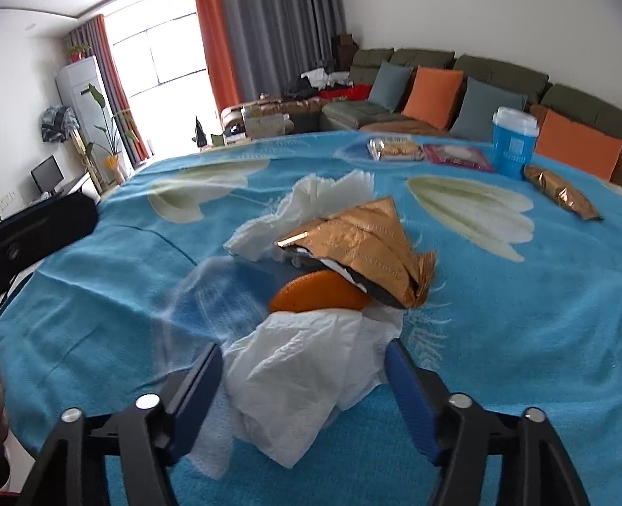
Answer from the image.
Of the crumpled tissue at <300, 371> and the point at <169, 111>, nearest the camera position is the crumpled tissue at <300, 371>.
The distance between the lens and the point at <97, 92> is 84 inches.
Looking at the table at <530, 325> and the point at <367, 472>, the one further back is the table at <530, 325>.
